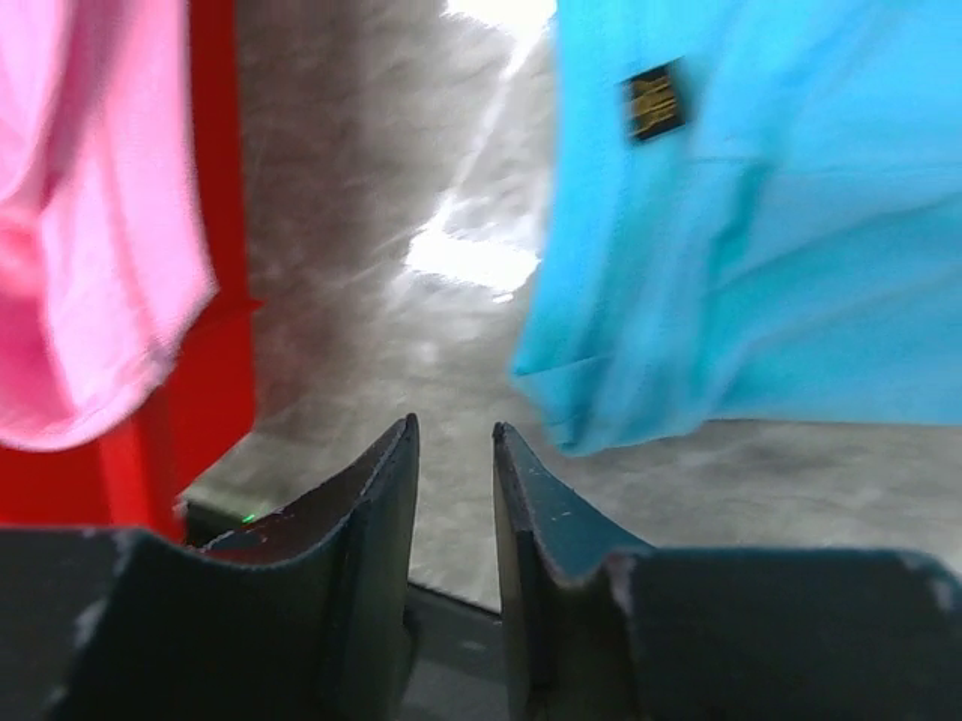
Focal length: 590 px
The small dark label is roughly 0.5 inches across.
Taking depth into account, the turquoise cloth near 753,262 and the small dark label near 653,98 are 2.1 inches apart.
